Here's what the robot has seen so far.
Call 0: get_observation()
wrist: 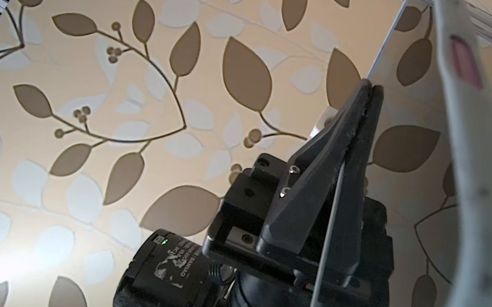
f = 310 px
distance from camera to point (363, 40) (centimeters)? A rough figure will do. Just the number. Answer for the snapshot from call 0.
65

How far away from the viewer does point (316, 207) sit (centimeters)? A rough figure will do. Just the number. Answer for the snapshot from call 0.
14

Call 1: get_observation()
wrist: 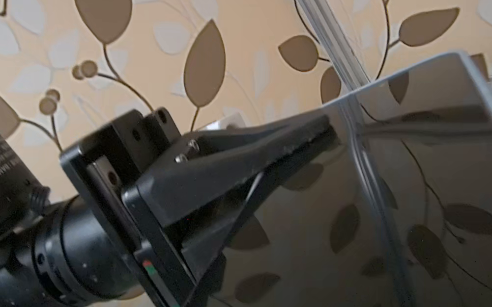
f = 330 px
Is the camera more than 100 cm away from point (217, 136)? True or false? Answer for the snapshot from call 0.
False.

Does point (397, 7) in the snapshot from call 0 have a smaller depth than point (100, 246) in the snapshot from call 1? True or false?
False.

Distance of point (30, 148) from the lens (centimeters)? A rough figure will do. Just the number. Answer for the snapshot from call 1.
52

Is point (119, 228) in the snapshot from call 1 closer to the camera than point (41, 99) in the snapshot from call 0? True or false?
True.

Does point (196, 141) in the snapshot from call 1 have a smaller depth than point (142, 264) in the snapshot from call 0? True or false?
True.

